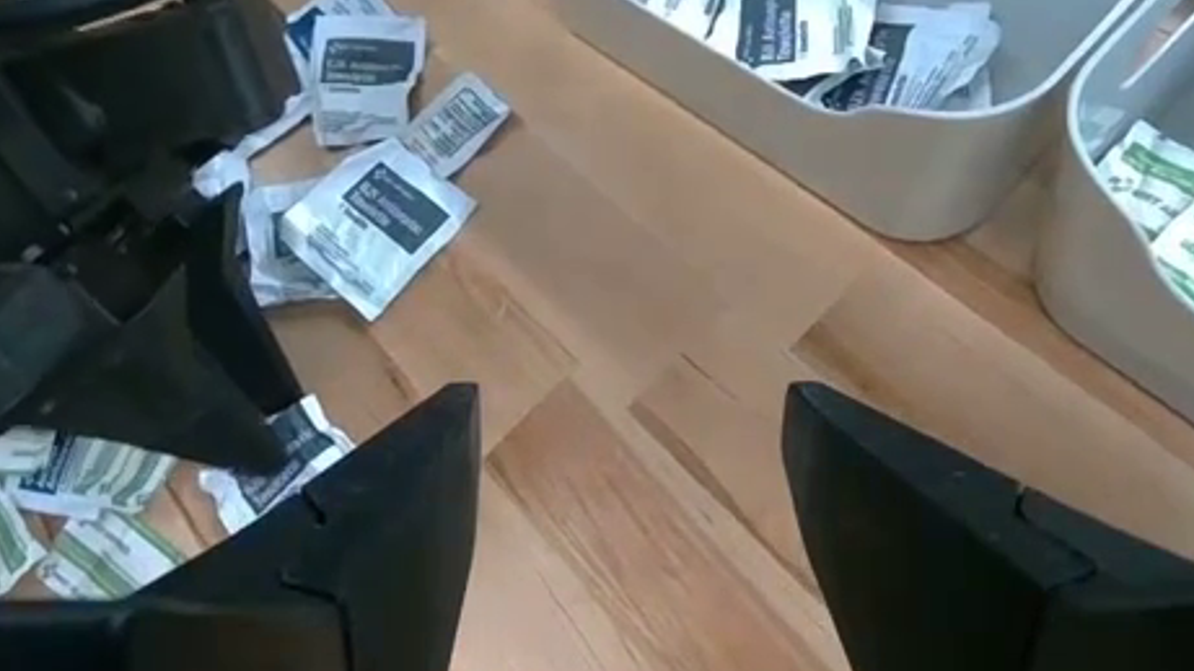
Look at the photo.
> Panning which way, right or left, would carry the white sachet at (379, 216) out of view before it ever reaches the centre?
right
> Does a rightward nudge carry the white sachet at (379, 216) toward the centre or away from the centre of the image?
toward the centre
